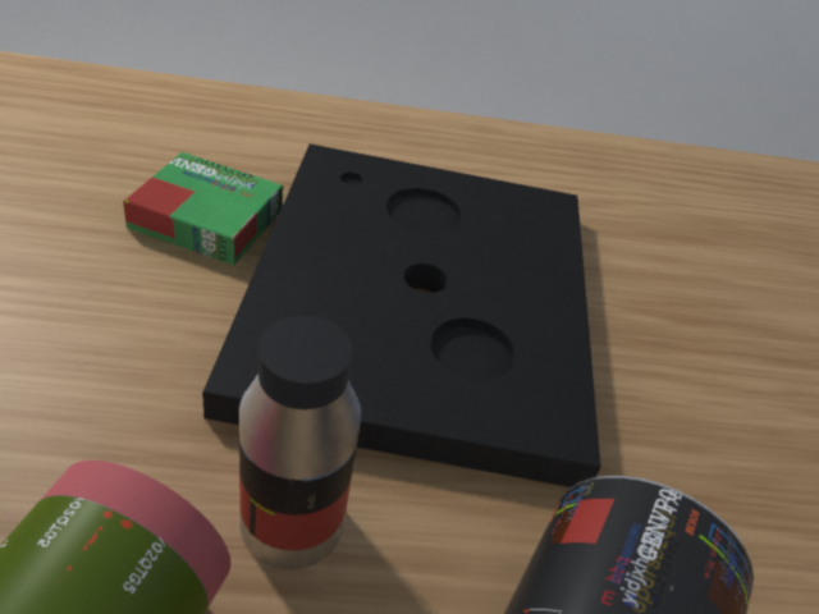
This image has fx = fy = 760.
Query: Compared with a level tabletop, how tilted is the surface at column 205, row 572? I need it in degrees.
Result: 69°.
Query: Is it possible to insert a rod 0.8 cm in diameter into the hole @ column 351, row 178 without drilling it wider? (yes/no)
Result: Yes.
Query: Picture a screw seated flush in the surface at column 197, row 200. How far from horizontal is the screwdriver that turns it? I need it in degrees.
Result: 90°.
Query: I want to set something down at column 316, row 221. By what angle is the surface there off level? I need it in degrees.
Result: 0°.
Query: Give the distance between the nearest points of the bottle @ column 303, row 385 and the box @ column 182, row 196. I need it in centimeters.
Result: 14.4 cm.
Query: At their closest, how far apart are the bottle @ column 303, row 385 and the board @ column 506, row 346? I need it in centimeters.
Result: 2.2 cm.
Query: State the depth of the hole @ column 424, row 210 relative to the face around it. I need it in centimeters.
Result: 0.5 cm.
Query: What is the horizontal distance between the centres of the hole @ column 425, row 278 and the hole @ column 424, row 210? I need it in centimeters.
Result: 6.3 cm.
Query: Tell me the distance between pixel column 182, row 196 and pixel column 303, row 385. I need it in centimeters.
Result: 23.8 cm.
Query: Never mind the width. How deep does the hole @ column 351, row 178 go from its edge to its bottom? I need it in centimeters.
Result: 0.4 cm.
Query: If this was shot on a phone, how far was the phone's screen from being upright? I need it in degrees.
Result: 42°.
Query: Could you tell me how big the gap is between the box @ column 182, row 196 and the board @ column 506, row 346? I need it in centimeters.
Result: 0.4 cm.
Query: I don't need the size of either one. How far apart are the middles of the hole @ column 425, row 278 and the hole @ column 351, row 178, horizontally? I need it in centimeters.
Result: 9.9 cm.
